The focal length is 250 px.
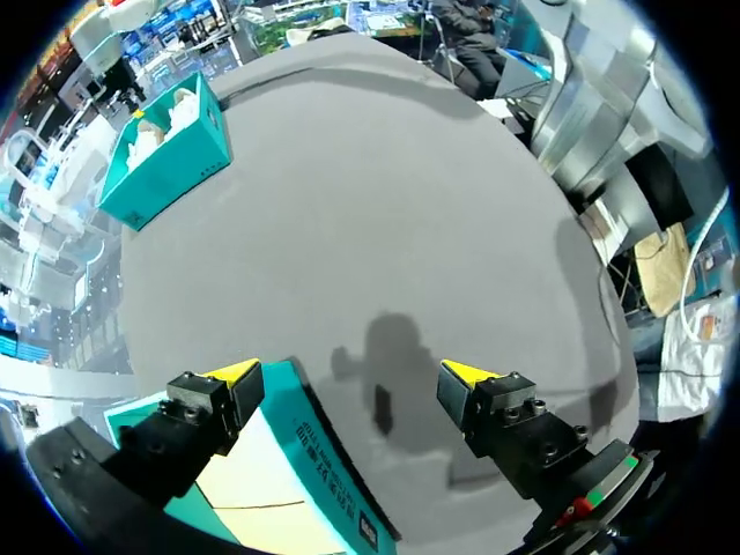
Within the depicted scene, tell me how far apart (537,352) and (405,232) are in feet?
0.934

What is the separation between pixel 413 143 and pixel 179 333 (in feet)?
1.792

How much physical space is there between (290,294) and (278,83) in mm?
624

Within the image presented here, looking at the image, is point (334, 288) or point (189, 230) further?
point (189, 230)

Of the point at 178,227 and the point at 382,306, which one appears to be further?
the point at 178,227

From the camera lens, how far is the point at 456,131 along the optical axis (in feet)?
1.389

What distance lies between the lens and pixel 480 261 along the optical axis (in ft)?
1.125

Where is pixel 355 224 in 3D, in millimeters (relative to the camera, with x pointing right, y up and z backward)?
(-11, 79, -366)

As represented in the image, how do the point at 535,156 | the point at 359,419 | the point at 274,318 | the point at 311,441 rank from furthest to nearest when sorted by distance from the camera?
the point at 535,156 > the point at 274,318 > the point at 359,419 > the point at 311,441

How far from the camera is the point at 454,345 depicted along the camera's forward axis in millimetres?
311

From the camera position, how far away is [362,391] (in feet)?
0.982

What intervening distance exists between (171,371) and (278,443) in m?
0.300

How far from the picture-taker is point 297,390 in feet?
0.908

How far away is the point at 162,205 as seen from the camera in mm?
386

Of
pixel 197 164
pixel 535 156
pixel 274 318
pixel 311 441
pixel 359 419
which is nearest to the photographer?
pixel 311 441

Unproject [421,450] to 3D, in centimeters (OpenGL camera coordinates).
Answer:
(8.2, -24.0, -27.0)

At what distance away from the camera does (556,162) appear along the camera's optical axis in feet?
1.792

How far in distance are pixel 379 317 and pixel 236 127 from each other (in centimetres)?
55.0

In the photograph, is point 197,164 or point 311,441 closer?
point 311,441

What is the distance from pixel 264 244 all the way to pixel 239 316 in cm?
11.8

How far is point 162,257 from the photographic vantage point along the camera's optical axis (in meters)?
0.368

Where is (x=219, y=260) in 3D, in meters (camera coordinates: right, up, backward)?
(-0.240, 0.027, -0.359)

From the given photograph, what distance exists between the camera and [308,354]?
0.315m
